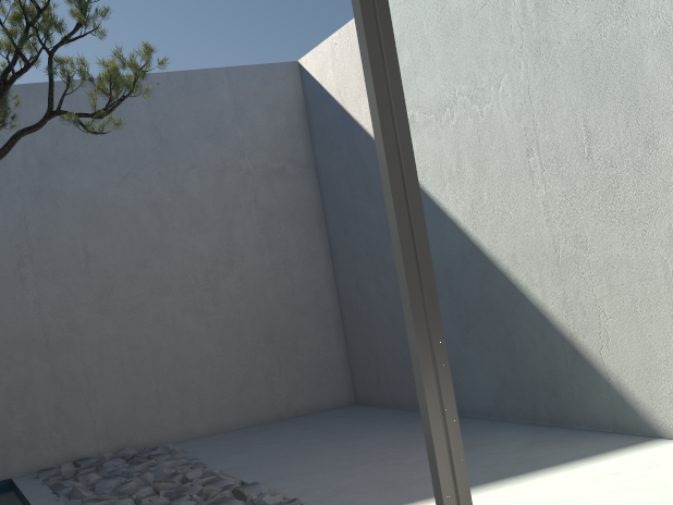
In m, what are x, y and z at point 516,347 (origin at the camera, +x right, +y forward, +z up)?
(0.24, 1.33, -0.13)

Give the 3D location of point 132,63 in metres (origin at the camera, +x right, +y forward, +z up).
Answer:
(-0.65, 3.08, 0.61)

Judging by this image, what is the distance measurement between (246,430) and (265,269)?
1.25m

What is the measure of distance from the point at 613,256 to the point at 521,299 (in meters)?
0.17

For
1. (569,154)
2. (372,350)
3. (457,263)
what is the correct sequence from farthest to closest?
1. (372,350)
2. (569,154)
3. (457,263)

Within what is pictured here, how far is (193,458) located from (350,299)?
1.99 meters

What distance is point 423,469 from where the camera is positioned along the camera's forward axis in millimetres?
4715

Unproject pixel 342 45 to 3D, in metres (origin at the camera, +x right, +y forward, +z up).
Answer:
(0.04, 6.99, 1.48)

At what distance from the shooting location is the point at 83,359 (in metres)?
6.79

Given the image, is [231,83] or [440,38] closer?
[440,38]

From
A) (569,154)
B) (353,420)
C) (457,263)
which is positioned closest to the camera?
(457,263)

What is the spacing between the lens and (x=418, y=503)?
4.05 m

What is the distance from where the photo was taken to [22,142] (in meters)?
6.77

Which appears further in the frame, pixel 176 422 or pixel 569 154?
pixel 176 422

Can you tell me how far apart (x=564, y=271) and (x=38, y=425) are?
5.90 m

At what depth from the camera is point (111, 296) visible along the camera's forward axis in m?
6.92

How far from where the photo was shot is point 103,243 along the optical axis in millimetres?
6940

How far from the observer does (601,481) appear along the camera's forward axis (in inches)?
53.7

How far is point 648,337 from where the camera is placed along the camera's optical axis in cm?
142

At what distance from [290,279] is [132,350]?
4.48 feet

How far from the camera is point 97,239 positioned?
272 inches

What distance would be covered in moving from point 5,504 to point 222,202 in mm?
2765

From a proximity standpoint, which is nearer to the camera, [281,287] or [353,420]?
[353,420]
